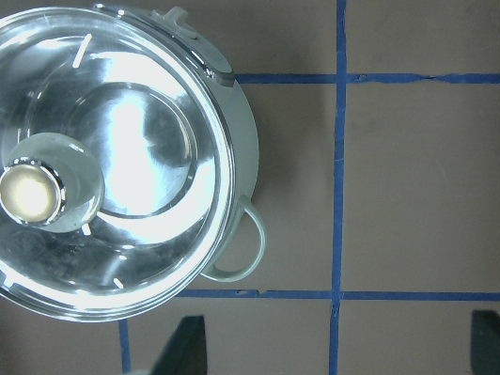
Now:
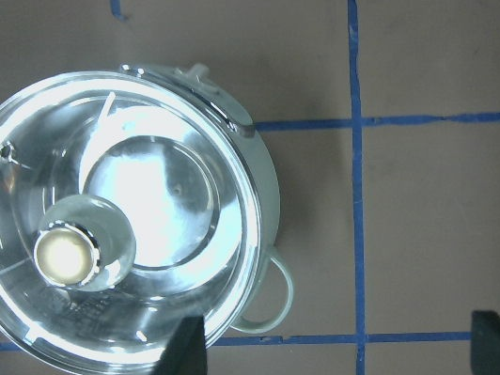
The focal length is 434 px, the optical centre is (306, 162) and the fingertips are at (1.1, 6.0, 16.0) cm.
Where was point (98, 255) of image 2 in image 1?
[63, 195]
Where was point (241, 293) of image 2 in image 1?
[211, 242]
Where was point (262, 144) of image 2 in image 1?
[242, 95]
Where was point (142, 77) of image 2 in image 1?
[119, 18]
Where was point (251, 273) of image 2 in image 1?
[222, 222]
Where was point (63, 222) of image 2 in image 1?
[28, 159]
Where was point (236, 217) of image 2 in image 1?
[212, 167]
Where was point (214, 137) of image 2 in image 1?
[189, 83]
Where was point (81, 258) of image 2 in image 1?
[46, 197]
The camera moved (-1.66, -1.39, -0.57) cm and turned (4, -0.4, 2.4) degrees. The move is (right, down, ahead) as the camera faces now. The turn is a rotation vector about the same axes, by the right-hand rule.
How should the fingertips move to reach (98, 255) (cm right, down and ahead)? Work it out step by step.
In image 1: (63, 195)
Lens distortion: small
Corrected for the turn = (63, 195) rotated by (-4, 0.4, -2.4) degrees = (67, 236)
Parallax in x = 67 - 98 = -31 px
Pixels from centre = 67 - 306 = -239 px
Depth = (focal length * move right - pixels from centre * move ahead) / parallax = (434 * (-1.66) - (-239) * (-0.57)) / (-31) = (-720.44 - 136.23) / (-31) = -856.67 / (-31) = 27.6 cm
Right of the camera = (x - centre x) * depth / focal length = (98 - 306) * 27.6 / 434 = -13.2 cm
Down from the camera = (y - centre y) * depth / focal length = (255 - 162) * 27.6 / 434 = 5.9 cm
Offset = (right, down, depth) - fingertips = (-13.2, 5.9, 27.6) - (1.1, 6.0, 16.0) = (-14.3, -0.1, 11.6) cm
Is that point where the fingertips would close? no
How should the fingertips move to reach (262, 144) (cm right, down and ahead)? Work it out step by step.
In image 1: (242, 95)
Lens distortion: small
Corrected for the turn = (242, 95) rotated by (-4, 0.4, -2.4) degrees = (244, 128)
Parallax in x = 244 - 262 = -18 px
Pixels from centre = 244 - 306 = -62 px
Depth = (focal length * move right - pixels from centre * move ahead) / parallax = (434 * (-1.66) - (-62) * (-0.57)) / (-18) = (-720.44 - 35.34) / (-18) = -755.78 / (-18) = 42.0 cm
Right of the camera = (x - centre x) * depth / focal length = (262 - 306) * 42.0 / 434 = -4.3 cm
Down from the camera = (y - centre y) * depth / focal length = (144 - 162) * 42.0 / 434 = -1.7 cm
Offset = (right, down, depth) - fingertips = (-4.3, -1.7, 42.0) - (1.1, 6.0, 16.0) = (-5.4, -7.7, 26.0) cm
Is that point where the fingertips would close? no
